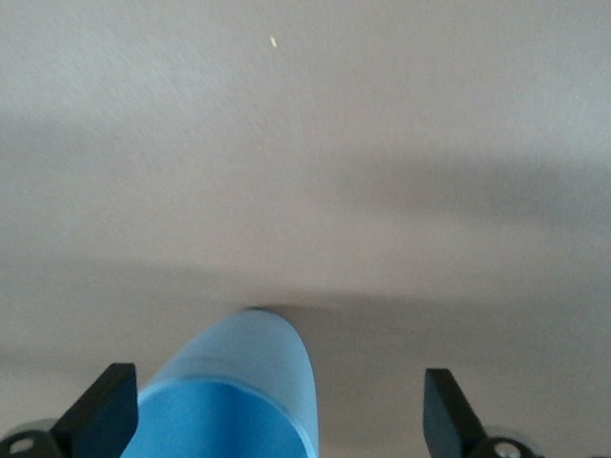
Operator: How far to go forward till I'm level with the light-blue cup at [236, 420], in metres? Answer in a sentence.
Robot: Projected onto the approach axis, the distance from the fingertips to the light-blue cup at [236, 420] comes to 0.085 metres.
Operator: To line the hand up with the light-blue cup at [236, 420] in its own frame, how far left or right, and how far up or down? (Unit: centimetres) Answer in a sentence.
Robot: It's 2.9 centimetres to the left and 5.5 centimetres down in the gripper's frame.
